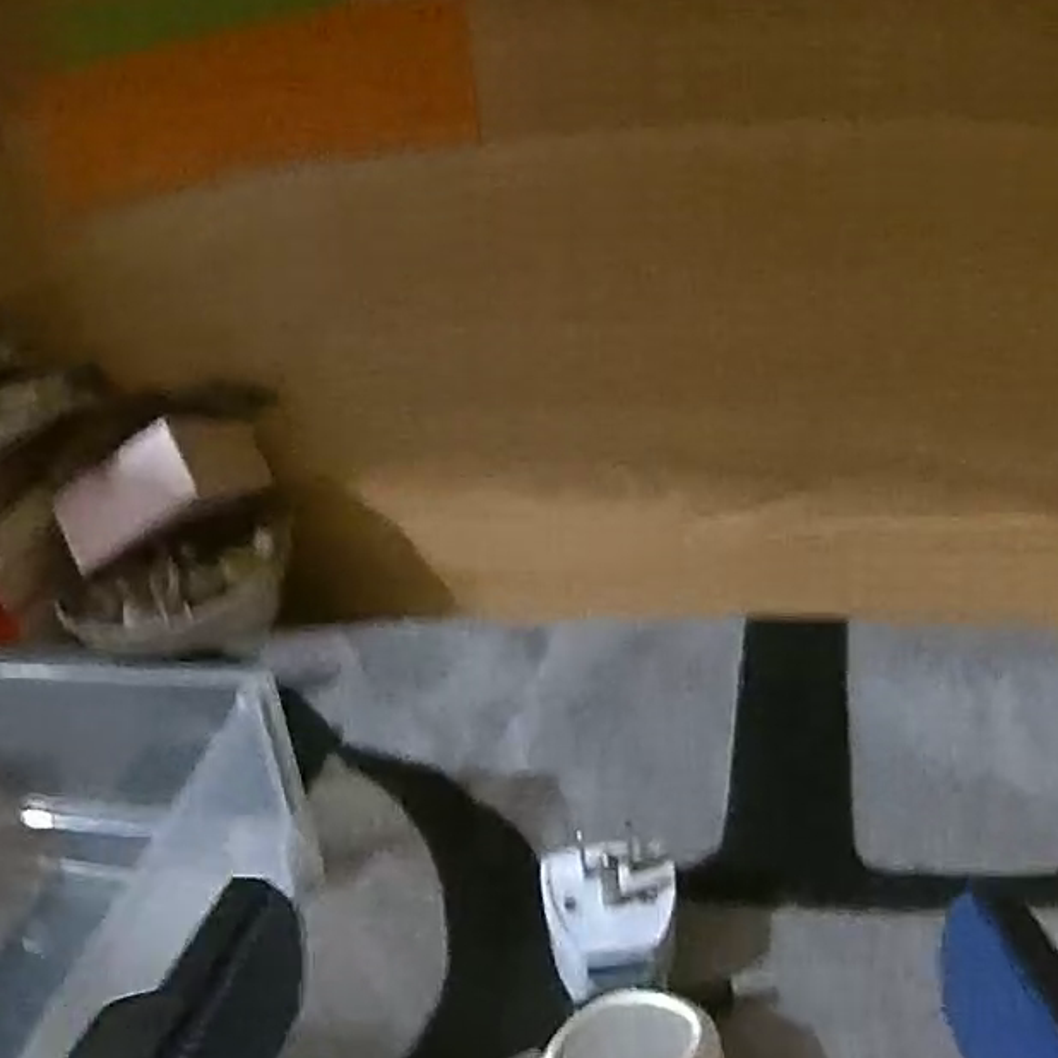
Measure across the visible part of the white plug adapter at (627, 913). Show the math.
Actual size ≈ 3.5 cm
Endpoints: (548, 930), (677, 903)
Size in pixels = √((677 − 548)² + (930 − 903)²) = 132 px
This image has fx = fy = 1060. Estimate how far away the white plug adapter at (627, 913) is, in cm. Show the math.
Distance = focal length × actual size / size in pixels = 1060 × 3.5 / 132 = 28.1 cm
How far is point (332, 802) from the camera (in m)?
0.35
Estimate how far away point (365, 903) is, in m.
0.32
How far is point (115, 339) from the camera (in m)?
0.44
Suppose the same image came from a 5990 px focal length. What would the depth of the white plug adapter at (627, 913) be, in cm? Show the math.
Distance = focal length × actual size / size in pixels = 5990 × 3.5 / 132 = 158.8 cm
